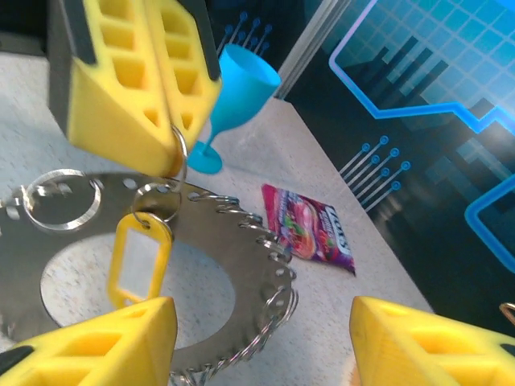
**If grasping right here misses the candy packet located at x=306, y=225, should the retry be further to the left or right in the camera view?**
right

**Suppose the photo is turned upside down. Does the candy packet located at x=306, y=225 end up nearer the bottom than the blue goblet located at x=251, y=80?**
no

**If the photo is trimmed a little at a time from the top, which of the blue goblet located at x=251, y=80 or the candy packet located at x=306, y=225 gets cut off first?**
the blue goblet

